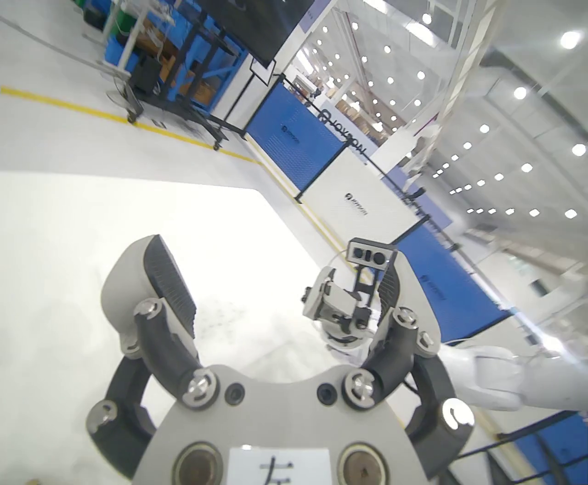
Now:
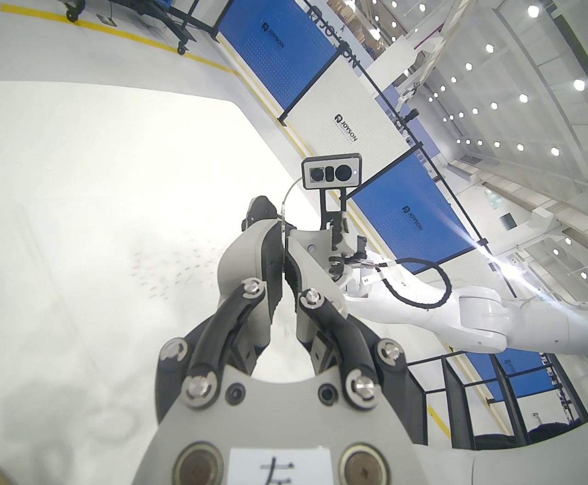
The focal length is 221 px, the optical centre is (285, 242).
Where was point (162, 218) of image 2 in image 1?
[195, 282]
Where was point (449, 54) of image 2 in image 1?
[447, 137]
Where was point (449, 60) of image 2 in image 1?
[448, 142]
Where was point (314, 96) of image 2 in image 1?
[326, 179]
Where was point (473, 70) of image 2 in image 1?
[472, 148]
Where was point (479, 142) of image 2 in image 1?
[491, 211]
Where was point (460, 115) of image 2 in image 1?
[467, 187]
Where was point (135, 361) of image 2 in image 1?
[161, 404]
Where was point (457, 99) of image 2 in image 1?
[461, 174]
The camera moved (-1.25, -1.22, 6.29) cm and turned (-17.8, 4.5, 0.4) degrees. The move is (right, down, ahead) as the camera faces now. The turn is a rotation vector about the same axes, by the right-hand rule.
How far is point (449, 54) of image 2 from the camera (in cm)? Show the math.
Match in image 1: (447, 137)
Lens distortion: too large to triangulate
Depth ≈ 439.1 cm
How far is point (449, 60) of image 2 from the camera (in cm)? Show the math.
Match in image 1: (448, 142)
Lens distortion: too large to triangulate
Depth ≈ 449.2 cm
